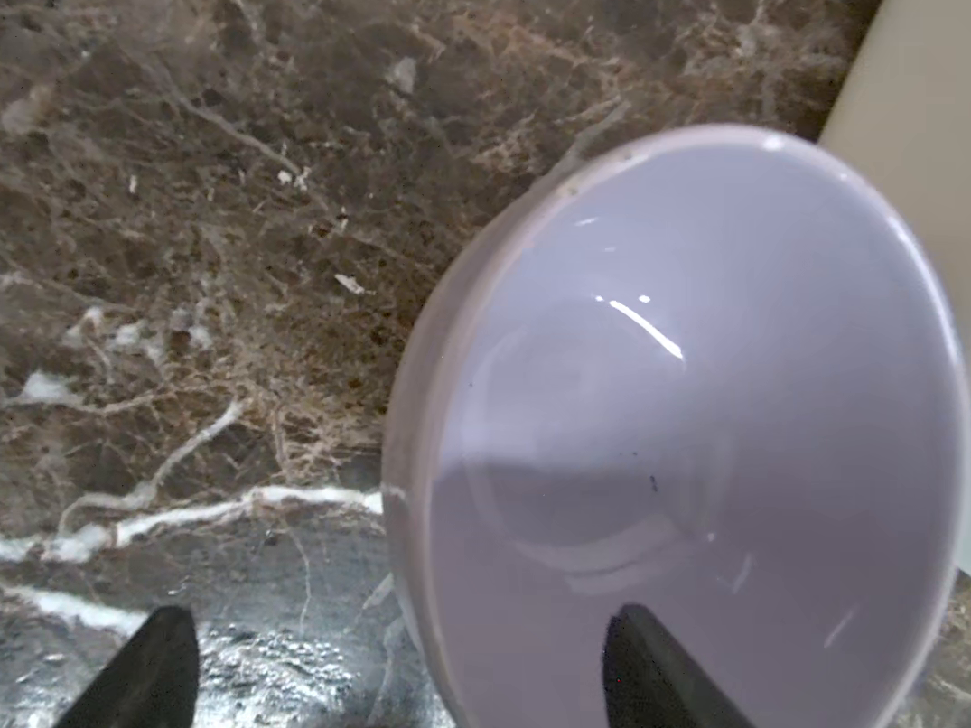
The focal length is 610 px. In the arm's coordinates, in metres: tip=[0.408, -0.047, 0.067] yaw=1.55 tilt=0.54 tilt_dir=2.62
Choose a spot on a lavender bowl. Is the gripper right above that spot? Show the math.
Lavender bowl: pixel (680, 398)
Spot straight below the gripper: (328, 524)
Gap right in the picture ~ 0.077 m
Gap up in the picture ~ 0.029 m
Picture right, in the arm's axes = (cos(yaw), sin(yaw)) = (cos(1.55), sin(1.55)) = (0.021, 1.000)
Picture up, in the arm's axes = (-sin(yaw), cos(yaw)) = (-1.000, 0.021)
Move = gap right * picture right + gap up * picture up = 0.077 * (0.021, 1.000) + 0.029 * (-1.000, 0.021) = (-0.027, 0.078) m
Goal = tip + move = (0.408, -0.047) + (-0.027, 0.078) = (0.381, 0.031) m
Length of the move = sqrt((-0.027)**2 + 0.078**2) = 0.083 m
Lined up (within 0.02 m)? 0.083 >= 0.02, so no
